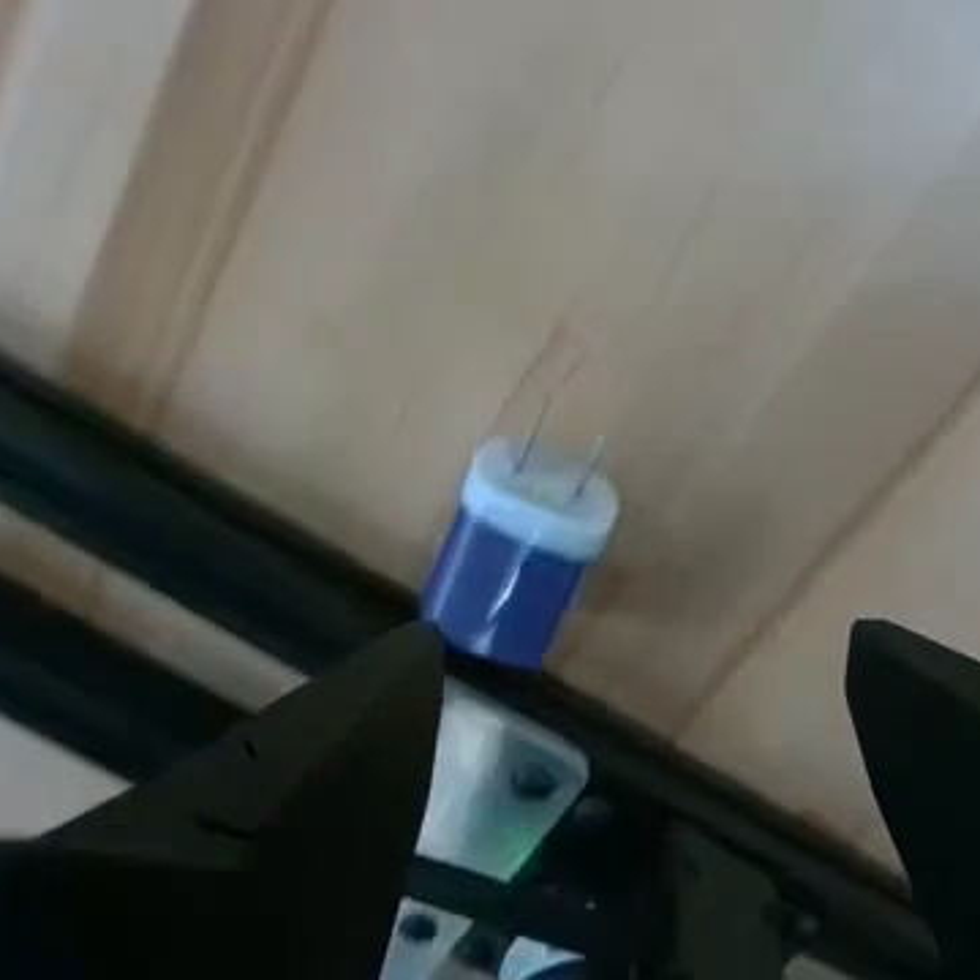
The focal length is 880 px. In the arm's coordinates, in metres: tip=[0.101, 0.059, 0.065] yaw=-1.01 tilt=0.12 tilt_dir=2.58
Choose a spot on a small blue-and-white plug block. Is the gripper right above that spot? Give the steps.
Small blue-and-white plug block: at (521, 556)
Going straight down, the gripper lands at: (663, 440)
Gap right in the picture ≈ -0.026 m
Gap up in the picture ≈ -0.017 m
Picture right, in the arm's axes = (cos(yaw), sin(yaw)) = (cos(-1.01), sin(-1.01)) = (0.532, -0.847)
Picture up, in the arm's axes = (-sin(yaw), cos(yaw)) = (0.847, 0.532)
Move = gap right * picture right + gap up * picture up = -0.026 * (0.532, -0.847) + (-0.017) * (0.847, 0.532) = (-0.028, 0.013) m
New position = tip + move = (0.101, 0.059) + (-0.028, 0.013) = (0.073, 0.072) m
Distance to move = sqrt((-0.028)^2 + 0.013^2) = 0.031 m
Lined up (within 0.02 m)? 0.031 >= 0.02, so no
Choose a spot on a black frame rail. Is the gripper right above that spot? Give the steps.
Black frame rail: at (17, 447)
Going straight down, the gripper lands at: (663, 440)
Gap right in the picture ≈ -0.135 m
Gap up in the picture ≈ -0.002 m
Picture right, in the arm's axes = (cos(yaw), sin(yaw)) = (cos(-1.01), sin(-1.01)) = (0.532, -0.847)
Picture up, in the arm's axes = (-sin(yaw), cos(yaw)) = (0.847, 0.532)
Move = gap right * picture right + gap up * picture up = -0.135 * (0.532, -0.847) + (-0.002) * (0.847, 0.532) = (-0.074, 0.113) m
New position = tip + move = (0.101, 0.059) + (-0.074, 0.113) = (0.027, 0.172) m
Distance to move = sqrt((-0.074)^2 + 0.113^2) = 0.135 m
Lined up (within 0.02 m)? 0.135 >= 0.02, so no
